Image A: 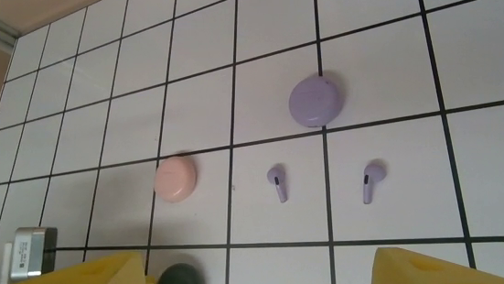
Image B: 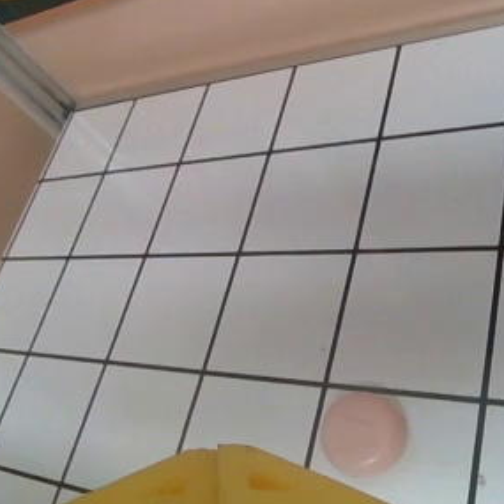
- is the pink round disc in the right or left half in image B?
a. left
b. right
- b
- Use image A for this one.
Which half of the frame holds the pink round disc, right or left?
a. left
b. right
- a
